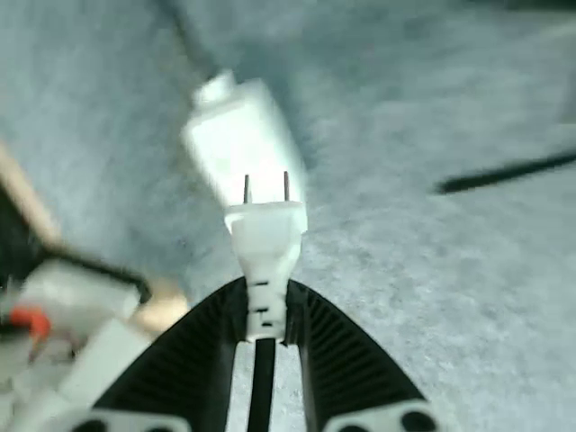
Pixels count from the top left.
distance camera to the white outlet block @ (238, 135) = 159 mm
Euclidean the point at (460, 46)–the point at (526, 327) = 143 mm
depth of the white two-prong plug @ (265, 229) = 123 mm
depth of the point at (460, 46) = 139 mm
